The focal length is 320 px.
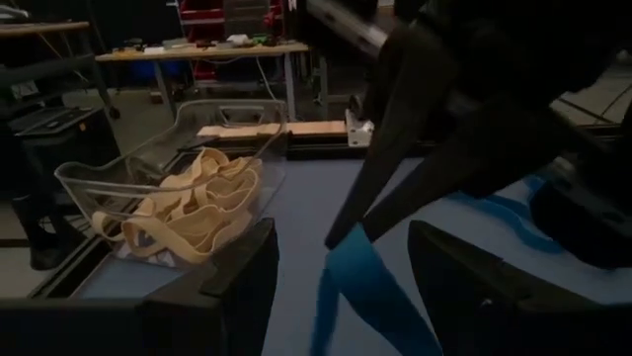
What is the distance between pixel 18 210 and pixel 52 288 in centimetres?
165.7

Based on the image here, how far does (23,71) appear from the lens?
2568 millimetres

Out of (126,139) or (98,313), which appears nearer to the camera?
(98,313)

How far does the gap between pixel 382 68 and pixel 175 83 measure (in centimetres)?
353.9

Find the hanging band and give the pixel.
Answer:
[359, 282]

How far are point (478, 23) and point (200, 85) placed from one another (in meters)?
3.445

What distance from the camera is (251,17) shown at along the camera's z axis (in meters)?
2.711

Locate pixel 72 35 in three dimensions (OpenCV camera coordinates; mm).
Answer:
(-2325, -1377, 2992)

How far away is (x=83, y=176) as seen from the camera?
1.028ft

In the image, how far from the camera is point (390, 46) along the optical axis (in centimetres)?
12.5

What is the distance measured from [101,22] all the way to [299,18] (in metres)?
4.163

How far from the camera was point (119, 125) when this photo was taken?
3156 mm

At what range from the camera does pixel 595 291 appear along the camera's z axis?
10.86 inches

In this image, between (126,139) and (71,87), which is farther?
(71,87)

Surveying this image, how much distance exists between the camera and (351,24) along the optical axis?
147 millimetres

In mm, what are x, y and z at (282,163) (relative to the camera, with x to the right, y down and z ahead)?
(-57, -28, 515)

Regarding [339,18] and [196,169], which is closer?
[339,18]

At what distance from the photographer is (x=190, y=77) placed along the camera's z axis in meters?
3.277
